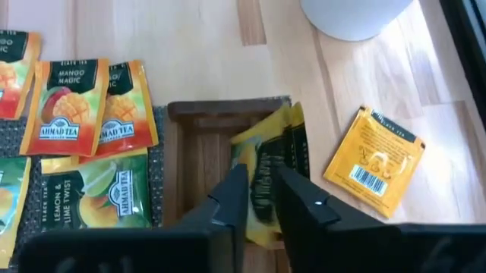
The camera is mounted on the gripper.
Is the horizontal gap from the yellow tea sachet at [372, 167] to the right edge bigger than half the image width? No.
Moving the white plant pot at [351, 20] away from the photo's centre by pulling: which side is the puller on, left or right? Right.
